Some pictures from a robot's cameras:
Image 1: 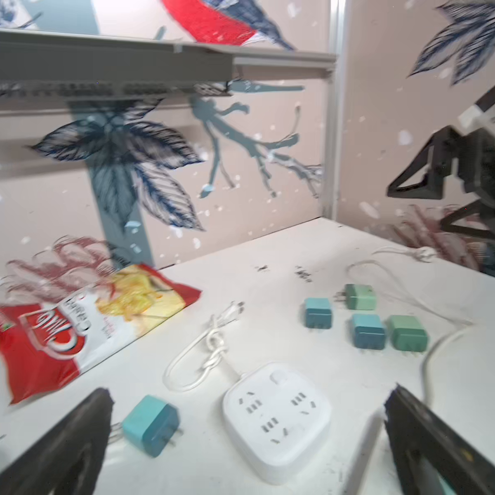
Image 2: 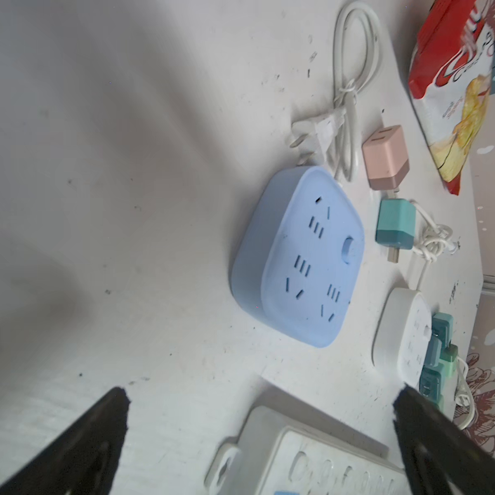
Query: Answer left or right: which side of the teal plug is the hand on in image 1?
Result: Right.
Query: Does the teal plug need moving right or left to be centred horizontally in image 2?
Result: Left.
